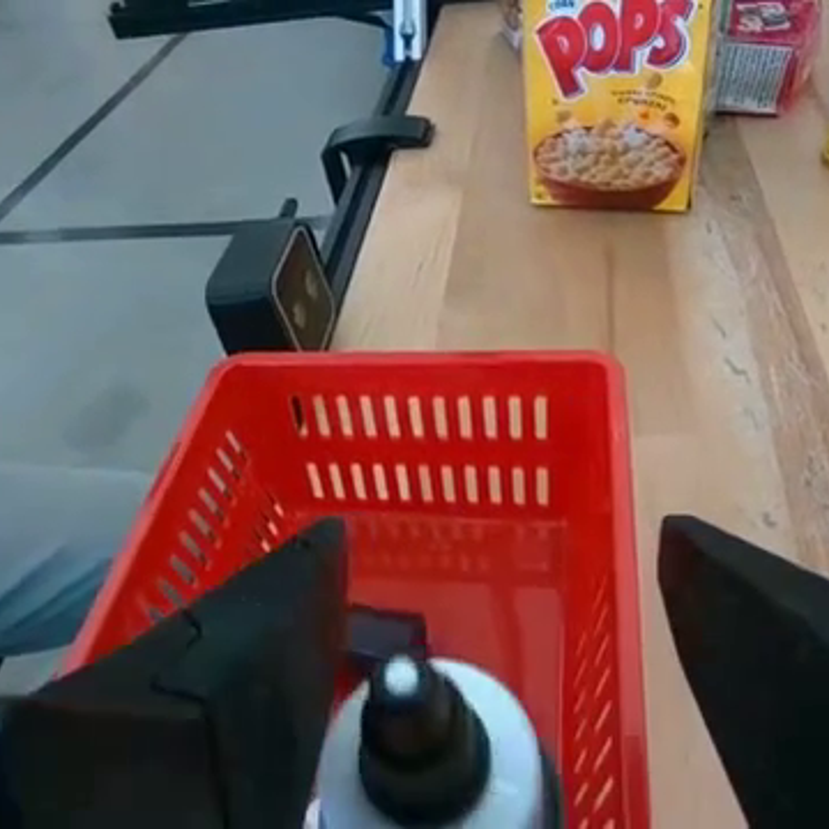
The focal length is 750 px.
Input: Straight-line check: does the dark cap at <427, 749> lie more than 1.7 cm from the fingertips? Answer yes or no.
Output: yes
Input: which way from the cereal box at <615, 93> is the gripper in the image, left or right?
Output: left
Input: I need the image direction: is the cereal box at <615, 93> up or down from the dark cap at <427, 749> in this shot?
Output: up
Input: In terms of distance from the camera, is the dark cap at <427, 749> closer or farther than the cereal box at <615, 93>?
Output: closer
